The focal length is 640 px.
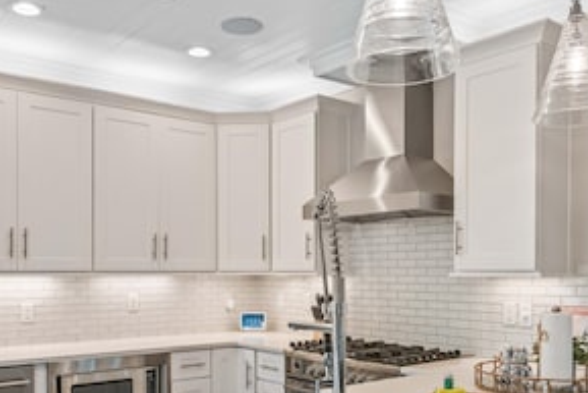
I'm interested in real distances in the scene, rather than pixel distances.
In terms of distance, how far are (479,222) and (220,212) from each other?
2.04 meters

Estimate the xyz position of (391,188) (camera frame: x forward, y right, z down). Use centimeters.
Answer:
(354, 54, -3)

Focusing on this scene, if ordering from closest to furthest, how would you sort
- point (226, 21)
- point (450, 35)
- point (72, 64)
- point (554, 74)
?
point (450, 35), point (554, 74), point (226, 21), point (72, 64)

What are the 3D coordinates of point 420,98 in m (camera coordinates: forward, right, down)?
(3.81, 0.73, -0.55)

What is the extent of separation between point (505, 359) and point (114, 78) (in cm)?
329

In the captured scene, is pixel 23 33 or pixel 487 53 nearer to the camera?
pixel 487 53

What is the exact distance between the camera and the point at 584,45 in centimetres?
214

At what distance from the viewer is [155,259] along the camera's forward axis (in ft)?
14.0

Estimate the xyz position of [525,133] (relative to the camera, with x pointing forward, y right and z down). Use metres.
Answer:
(3.05, 1.08, -0.28)

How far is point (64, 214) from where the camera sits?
3910 mm

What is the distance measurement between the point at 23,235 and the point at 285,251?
5.53 feet

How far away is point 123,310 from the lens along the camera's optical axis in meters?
4.42

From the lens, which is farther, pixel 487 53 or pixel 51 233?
pixel 51 233

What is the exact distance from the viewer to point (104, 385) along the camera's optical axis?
3653mm

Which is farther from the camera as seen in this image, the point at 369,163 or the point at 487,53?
the point at 369,163

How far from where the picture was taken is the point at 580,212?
123 inches

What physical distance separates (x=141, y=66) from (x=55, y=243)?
1.34 metres

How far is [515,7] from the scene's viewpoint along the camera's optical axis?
3424 mm

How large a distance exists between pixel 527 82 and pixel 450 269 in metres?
1.14

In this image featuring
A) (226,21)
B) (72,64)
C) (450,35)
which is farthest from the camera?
(72,64)

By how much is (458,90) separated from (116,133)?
2.18 m

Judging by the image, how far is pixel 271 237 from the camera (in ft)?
14.9

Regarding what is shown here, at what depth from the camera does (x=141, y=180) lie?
4.28 meters
